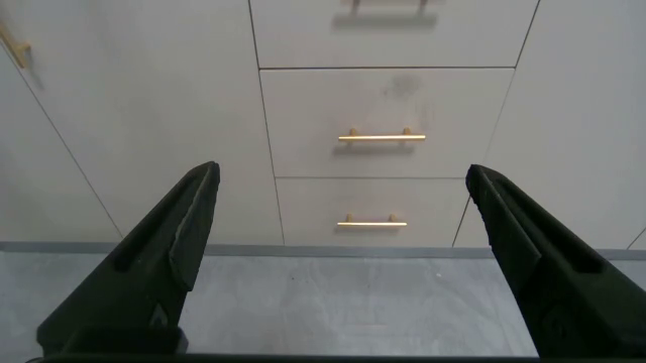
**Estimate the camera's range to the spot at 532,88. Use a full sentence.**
From where the picture was taken, the spot at 532,88 is about 59.3 centimeters away.

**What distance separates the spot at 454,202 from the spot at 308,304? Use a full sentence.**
A string stretched from the spot at 454,202 to the spot at 308,304 would measure 41.9 centimeters.

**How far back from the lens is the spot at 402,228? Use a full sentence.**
Relative to the camera, the spot at 402,228 sits at a depth of 82.5 centimeters.

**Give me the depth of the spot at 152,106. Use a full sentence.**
Seen from the camera, the spot at 152,106 lies at a depth of 61.9 centimeters.

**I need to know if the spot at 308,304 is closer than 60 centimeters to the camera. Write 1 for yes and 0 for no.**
0

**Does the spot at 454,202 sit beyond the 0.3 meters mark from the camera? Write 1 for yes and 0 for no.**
1

